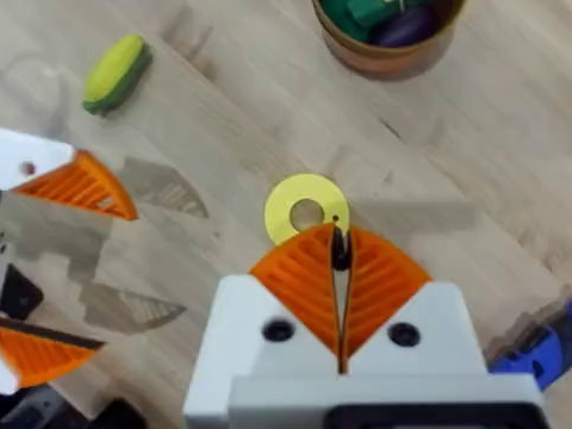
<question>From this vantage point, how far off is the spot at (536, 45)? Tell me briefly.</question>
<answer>Roughly 44.3 cm.</answer>
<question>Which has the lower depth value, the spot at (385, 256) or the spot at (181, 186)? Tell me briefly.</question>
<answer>I'd say the spot at (385, 256).</answer>
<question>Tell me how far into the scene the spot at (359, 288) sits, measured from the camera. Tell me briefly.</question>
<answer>About 16.2 cm from the camera.</answer>
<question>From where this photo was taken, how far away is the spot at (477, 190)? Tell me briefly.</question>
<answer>Close to 45.7 cm.</answer>
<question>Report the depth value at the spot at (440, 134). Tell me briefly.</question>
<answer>The depth is 45.5 cm.</answer>
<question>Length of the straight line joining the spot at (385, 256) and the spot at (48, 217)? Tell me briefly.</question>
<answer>Straight line: 42.7 cm.</answer>
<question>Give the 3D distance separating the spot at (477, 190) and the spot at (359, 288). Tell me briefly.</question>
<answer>Looks like 35.0 cm.</answer>
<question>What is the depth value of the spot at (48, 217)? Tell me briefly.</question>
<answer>Around 48.5 cm.</answer>
